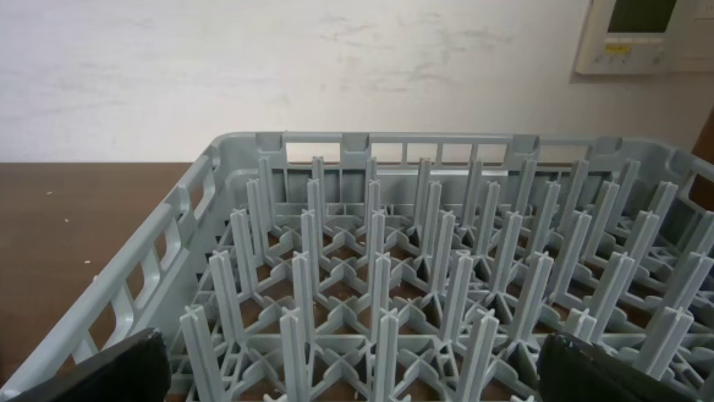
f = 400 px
Looking at the point at (x=59, y=222) and the point at (x=684, y=40), the one further back is the point at (x=684, y=40).
The point at (x=363, y=174) has a depth from the camera of 460 mm.
Ranking the point at (x=493, y=55) and the point at (x=287, y=317) by depth, the farther comes out as the point at (x=493, y=55).
In camera coordinates, the point at (x=633, y=43) has a depth of 531 mm.
The 3D distance between the point at (x=633, y=43) and the point at (x=684, y=40) comes to 67 mm.
The image puts the point at (x=186, y=284) at a depth of 310 mm.
